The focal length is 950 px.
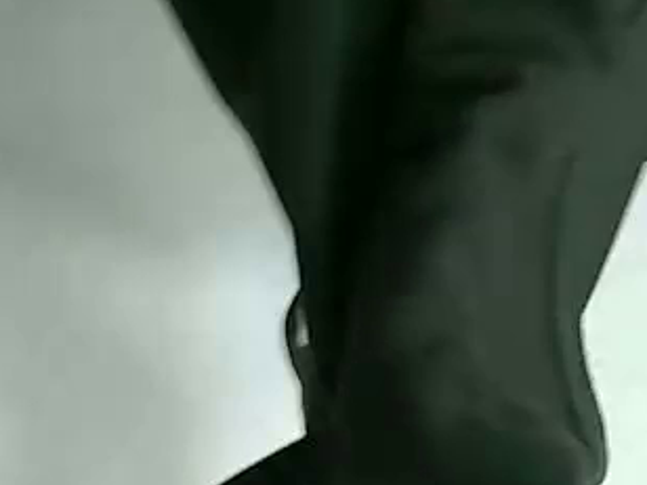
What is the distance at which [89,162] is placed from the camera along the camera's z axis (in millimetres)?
210

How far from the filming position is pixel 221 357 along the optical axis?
8.74 inches

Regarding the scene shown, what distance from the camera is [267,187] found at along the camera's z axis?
212mm

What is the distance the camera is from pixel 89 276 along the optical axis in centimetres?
21.6

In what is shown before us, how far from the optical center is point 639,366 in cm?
22.4

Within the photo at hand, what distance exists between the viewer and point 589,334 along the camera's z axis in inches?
8.73

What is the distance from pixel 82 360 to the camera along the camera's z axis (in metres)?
0.221

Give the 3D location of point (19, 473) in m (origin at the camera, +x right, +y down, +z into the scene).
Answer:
(-0.073, 0.055, 0.229)

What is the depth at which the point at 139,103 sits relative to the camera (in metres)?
0.207

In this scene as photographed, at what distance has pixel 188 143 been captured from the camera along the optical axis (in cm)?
20.9
